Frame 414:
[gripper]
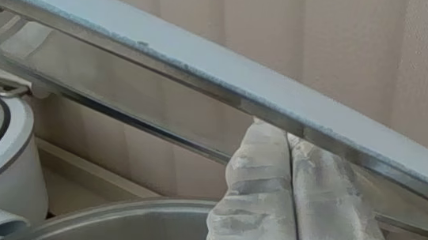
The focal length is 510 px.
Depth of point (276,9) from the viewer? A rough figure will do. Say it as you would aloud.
Thirty-nine centimetres.
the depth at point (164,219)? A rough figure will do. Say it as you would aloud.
Thirty-eight centimetres.
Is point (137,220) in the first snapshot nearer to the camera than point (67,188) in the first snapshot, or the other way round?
Point (137,220) in the first snapshot.
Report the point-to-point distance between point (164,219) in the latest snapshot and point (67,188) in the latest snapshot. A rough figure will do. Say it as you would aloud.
Twenty-six centimetres.
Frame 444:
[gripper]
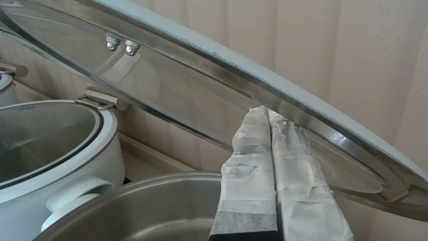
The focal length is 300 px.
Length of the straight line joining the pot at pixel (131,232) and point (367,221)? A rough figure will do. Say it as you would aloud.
Thirty-one centimetres.
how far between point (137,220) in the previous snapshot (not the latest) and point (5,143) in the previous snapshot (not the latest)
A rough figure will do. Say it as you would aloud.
Eighteen centimetres.
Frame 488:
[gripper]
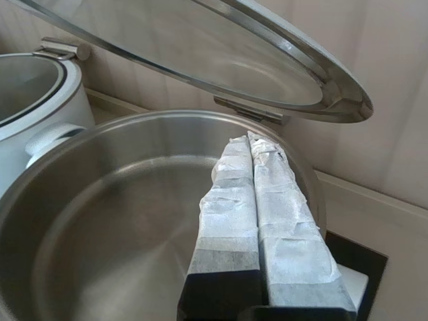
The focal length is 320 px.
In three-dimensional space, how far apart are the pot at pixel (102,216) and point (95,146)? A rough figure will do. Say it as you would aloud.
Nine centimetres.
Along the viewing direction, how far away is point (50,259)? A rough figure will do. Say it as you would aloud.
Thirty-six centimetres.
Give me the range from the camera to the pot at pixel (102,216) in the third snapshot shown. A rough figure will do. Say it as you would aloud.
Forty-one centimetres.
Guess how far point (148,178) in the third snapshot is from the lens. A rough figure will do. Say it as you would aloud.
Forty-four centimetres.
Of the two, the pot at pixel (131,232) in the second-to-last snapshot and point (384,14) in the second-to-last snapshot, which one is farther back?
The pot at pixel (131,232) in the second-to-last snapshot.
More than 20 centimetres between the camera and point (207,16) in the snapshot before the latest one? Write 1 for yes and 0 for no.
1
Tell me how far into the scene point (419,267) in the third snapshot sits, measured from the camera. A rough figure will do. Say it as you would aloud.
Thirty-four centimetres.
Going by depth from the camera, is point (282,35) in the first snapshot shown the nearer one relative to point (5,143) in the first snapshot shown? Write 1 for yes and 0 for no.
1
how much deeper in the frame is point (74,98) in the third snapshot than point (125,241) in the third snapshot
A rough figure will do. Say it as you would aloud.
Thirteen centimetres.
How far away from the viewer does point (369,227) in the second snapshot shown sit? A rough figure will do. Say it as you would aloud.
Thirty-six centimetres.
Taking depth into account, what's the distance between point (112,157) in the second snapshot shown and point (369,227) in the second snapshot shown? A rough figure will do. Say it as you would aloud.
Forty-one centimetres.
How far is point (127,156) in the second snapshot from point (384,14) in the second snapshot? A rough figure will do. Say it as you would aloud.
Fifty-three centimetres.
